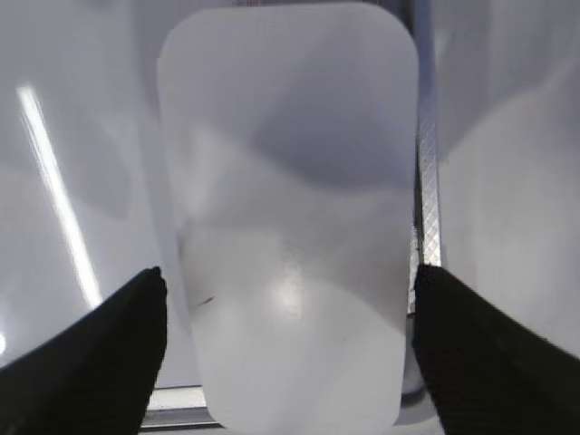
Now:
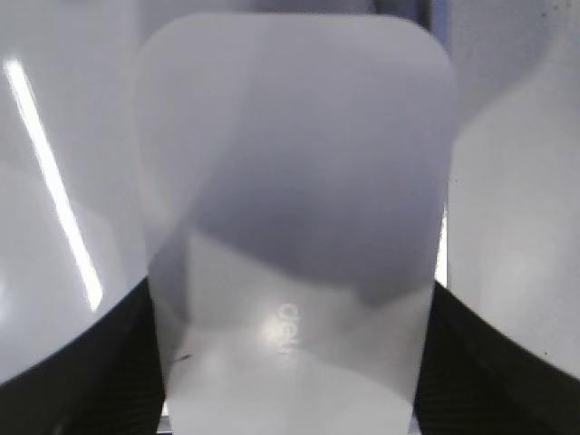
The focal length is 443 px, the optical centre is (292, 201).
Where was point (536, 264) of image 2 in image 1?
[529, 244]
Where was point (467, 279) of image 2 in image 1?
[461, 261]
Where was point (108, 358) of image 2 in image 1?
on the gripper
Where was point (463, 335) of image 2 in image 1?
on the gripper
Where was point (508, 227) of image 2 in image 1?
[499, 206]
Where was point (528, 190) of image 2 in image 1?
[516, 169]
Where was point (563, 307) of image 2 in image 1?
[558, 290]
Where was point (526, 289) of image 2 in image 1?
[520, 271]
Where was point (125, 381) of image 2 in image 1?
on the gripper
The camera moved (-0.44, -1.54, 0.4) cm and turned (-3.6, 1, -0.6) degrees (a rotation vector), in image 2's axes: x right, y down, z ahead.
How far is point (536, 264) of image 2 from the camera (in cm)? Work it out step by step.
Match in image 1: (529, 244)
Lens distortion: small
Without the rotation = (529, 244) rotated by (3.6, -1, 0.6) degrees = (518, 218)
Parallax in y = 218 - 264 = -46 px
Pixels from centre = 218 - 201 = 17 px
Depth = (focal length * move down - pixels from centre * move ahead) / parallax = (443 * (-1.54) - 17 * 0.4) / (-46) = (-682.22 - 6.8) / (-46) = -689.02 / (-46) = 15.0 cm
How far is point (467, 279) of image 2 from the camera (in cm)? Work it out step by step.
Match in image 1: (461, 261)
Lens distortion: small
Without the rotation = (461, 261) rotated by (3.6, -1, 0.6) degrees = (451, 234)
Parallax in y = 234 - 279 = -45 px
Pixels from centre = 234 - 201 = 33 px
Depth = (focal length * move down - pixels from centre * move ahead) / parallax = (443 * (-1.54) - 33 * 0.4) / (-45) = (-682.22 - 13.2) / (-45) = -695.42 / (-45) = 15.5 cm
